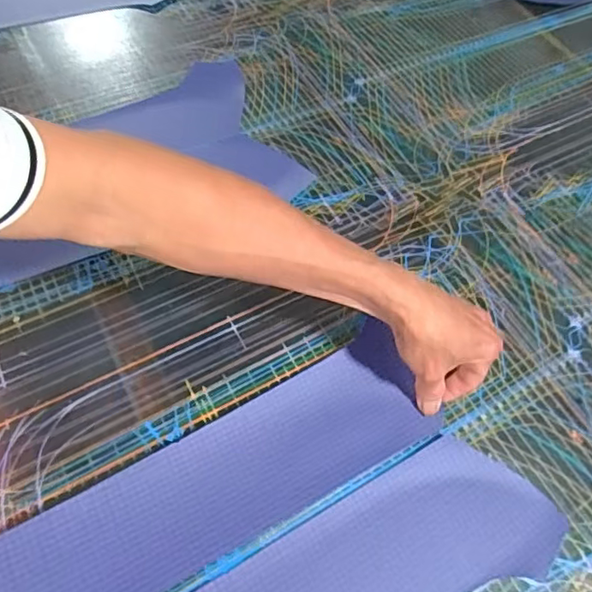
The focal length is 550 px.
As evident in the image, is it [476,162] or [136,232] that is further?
[476,162]

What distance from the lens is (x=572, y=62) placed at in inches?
28.38

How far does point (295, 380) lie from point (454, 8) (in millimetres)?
624

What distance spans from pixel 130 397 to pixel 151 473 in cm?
6.9

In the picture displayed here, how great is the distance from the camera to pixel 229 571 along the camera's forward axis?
42.4 cm

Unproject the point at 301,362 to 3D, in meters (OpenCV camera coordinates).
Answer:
(0.005, 0.057, 0.504)

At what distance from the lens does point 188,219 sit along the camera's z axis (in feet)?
1.117

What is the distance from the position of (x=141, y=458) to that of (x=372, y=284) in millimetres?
227

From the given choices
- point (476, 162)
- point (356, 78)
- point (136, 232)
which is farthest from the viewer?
point (356, 78)

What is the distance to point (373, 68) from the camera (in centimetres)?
70.6

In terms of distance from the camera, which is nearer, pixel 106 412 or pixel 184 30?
pixel 106 412

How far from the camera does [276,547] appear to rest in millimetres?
433

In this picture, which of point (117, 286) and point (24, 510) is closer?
point (24, 510)

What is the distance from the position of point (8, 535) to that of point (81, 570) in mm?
55

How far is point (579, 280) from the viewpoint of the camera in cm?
56.0

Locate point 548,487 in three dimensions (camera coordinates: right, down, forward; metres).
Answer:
(0.208, 0.154, 0.464)

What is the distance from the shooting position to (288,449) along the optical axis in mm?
466

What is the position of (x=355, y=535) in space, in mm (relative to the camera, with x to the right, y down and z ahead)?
(46, 179, 441)

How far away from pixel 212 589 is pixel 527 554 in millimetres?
237

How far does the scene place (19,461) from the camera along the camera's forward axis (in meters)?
0.452

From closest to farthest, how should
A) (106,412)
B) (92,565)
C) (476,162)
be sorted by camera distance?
(92,565), (106,412), (476,162)

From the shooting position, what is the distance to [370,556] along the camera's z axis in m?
0.435

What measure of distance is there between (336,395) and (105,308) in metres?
0.225
